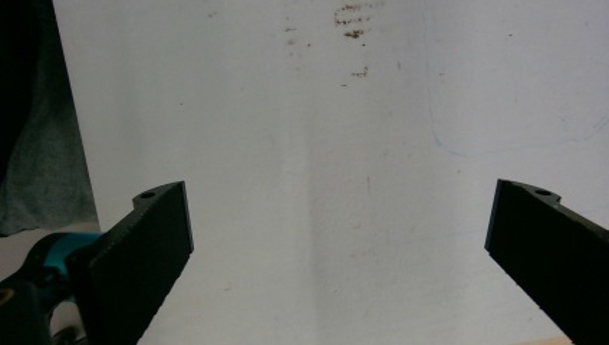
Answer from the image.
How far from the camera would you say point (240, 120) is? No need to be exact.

27 cm

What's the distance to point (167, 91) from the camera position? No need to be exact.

26 cm

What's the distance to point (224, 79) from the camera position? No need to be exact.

26 cm

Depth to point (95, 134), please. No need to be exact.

26 cm

